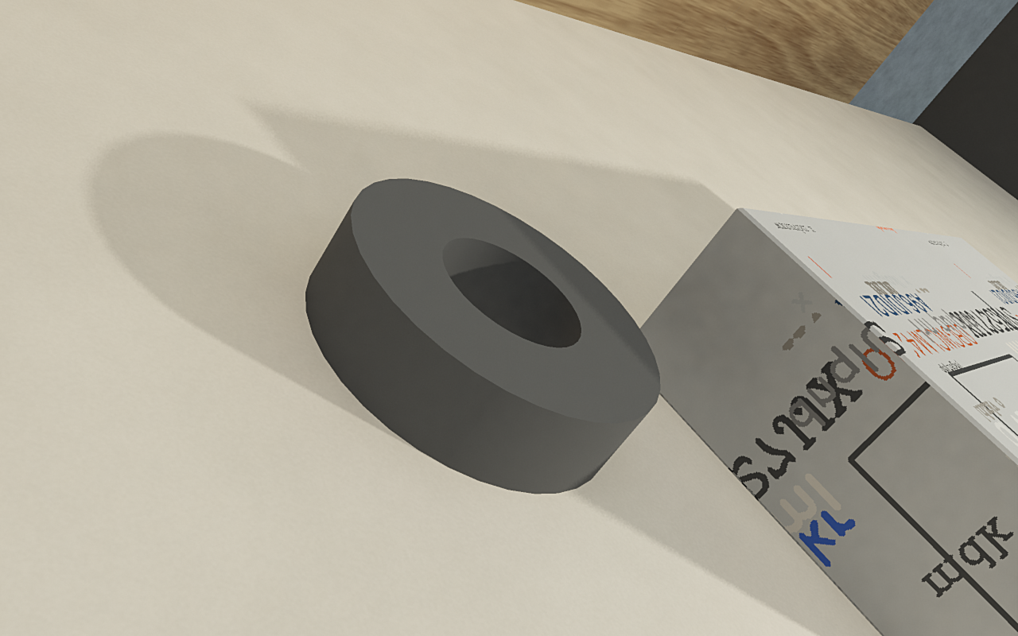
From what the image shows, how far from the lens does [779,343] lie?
0.218 meters

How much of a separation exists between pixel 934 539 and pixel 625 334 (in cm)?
7.5

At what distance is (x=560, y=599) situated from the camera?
0.158 metres

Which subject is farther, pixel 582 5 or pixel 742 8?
pixel 742 8

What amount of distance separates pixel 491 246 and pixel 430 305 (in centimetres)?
3.8

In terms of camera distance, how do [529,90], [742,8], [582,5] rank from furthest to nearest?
[742,8] > [582,5] > [529,90]

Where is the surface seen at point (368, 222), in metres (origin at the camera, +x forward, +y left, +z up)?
(0.179, 0.026, 0.017)

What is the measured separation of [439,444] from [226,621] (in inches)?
2.13

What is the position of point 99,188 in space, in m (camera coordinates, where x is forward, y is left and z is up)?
(0.175, 0.073, 0.023)

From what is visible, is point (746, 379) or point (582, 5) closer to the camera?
point (746, 379)

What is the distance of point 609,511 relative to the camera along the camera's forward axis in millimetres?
186

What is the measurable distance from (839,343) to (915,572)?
5.0 cm

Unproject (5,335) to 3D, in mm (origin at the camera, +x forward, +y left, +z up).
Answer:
(135, 70, -2)

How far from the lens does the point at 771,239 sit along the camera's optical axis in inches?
8.59

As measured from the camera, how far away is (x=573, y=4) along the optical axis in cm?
75.8

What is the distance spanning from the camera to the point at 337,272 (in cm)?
17.4

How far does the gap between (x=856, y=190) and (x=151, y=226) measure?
56.0 cm

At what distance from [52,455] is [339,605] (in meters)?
0.042

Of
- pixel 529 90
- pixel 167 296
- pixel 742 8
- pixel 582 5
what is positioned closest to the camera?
pixel 167 296

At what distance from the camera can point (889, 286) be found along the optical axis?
0.245 meters

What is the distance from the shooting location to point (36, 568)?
11.1cm

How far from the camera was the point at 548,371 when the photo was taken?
0.173 meters

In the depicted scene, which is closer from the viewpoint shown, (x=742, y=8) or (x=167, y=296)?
(x=167, y=296)
